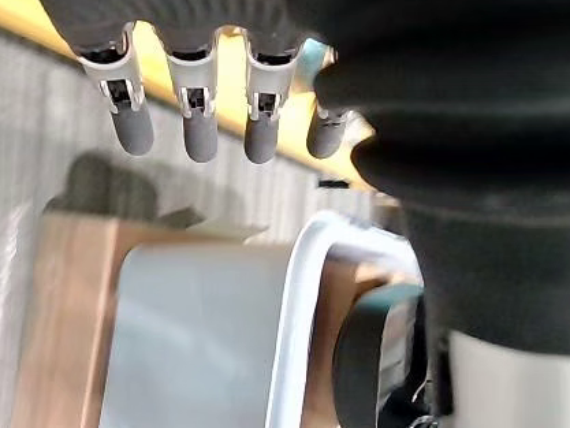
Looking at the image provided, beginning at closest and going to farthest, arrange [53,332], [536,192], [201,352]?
[536,192], [201,352], [53,332]

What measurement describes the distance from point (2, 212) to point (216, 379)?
41.6cm

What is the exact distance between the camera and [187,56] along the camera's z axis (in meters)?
0.130

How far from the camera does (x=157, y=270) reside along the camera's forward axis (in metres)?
0.500

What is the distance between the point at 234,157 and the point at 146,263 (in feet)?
1.735

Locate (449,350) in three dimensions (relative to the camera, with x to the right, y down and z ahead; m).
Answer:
(0.025, 0.021, 0.067)

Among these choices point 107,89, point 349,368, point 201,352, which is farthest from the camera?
point 201,352

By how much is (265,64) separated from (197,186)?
797 mm

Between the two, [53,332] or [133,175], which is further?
[133,175]

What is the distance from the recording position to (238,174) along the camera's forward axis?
1.018 metres

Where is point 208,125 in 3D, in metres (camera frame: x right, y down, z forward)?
(-0.032, -0.037, 0.168)

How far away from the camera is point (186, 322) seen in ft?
1.498

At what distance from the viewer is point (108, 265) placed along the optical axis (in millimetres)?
541

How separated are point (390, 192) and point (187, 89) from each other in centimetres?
10.4

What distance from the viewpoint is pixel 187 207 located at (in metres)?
0.883

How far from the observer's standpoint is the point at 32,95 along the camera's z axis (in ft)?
1.939

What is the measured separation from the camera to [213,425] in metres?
0.407

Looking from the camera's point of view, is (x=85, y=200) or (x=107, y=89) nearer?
(x=107, y=89)

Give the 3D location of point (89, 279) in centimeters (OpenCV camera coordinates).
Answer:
(-27.2, 9.1, 55.1)

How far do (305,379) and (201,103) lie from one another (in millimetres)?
311

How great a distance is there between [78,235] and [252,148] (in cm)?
48.3

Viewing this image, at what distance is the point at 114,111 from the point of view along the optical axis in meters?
0.144

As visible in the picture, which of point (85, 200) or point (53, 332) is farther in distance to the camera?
point (85, 200)
